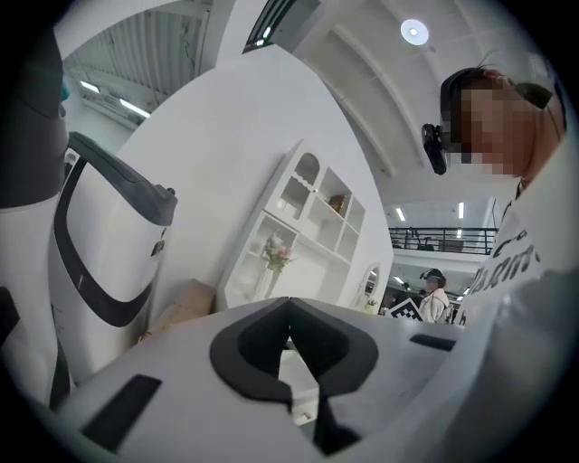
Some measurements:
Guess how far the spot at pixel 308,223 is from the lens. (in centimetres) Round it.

Roughly 128 centimetres from the viewpoint.

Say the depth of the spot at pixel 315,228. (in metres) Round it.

I'd estimate 1.33 metres.

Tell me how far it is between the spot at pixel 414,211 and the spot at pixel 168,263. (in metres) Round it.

The distance is about 7.98 metres.

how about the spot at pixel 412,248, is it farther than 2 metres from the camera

yes

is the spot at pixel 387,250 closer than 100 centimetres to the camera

no

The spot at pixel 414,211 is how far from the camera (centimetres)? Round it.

Around 501 centimetres.

